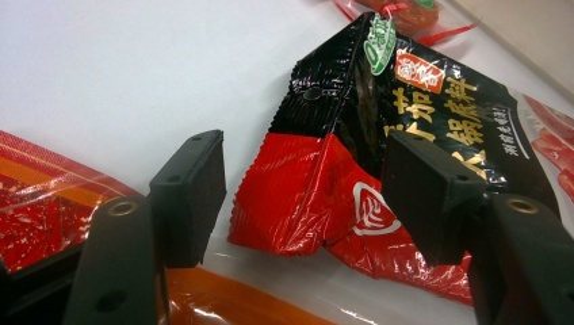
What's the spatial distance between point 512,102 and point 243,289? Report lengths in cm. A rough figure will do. 18cm
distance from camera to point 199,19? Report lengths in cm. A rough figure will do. 18cm
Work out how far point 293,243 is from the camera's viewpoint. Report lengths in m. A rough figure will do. 0.10m
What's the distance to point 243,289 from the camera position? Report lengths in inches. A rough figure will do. 4in
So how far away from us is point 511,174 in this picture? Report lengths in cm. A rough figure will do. 13cm
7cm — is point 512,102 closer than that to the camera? nope
